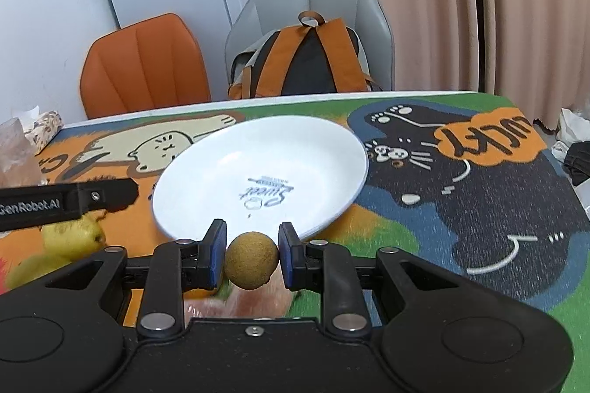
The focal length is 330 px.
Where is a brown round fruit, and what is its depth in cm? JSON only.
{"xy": [250, 262], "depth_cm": 11.5}
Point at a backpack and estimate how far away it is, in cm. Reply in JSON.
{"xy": [321, 58], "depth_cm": 73.4}
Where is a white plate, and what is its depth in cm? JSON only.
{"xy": [263, 173], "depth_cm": 35.7}
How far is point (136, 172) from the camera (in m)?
0.44
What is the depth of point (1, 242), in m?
0.36
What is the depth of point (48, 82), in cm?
95.0
